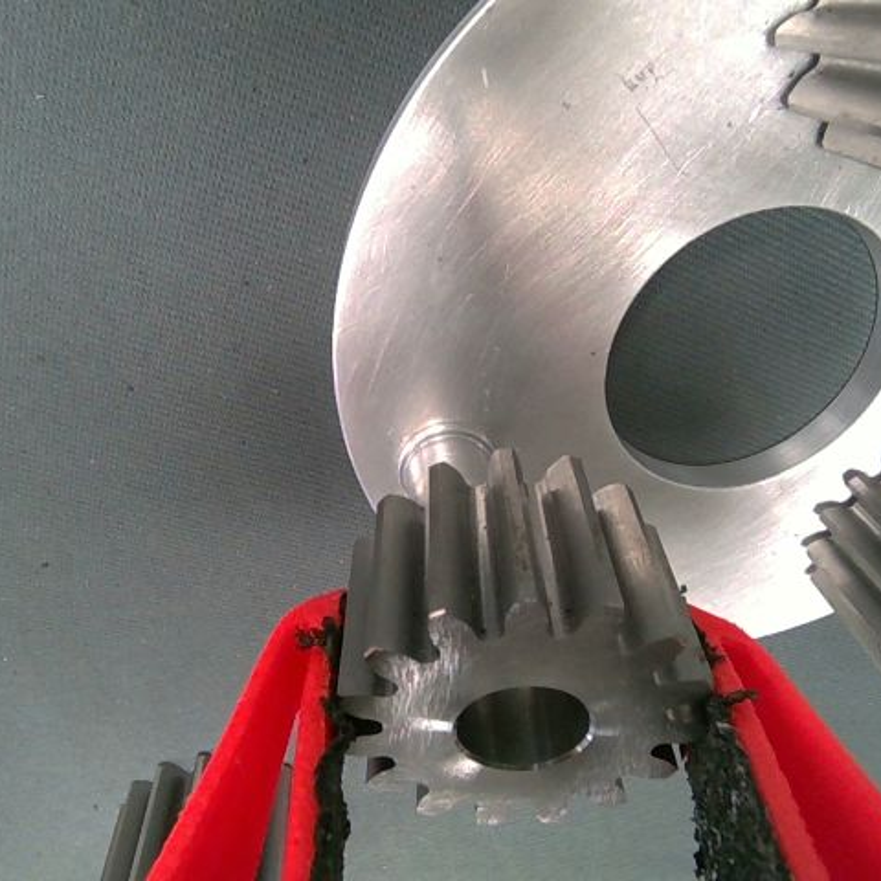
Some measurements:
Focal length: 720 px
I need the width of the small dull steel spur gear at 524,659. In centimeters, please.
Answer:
3.8 cm
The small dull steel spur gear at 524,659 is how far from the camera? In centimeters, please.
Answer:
7.4 cm
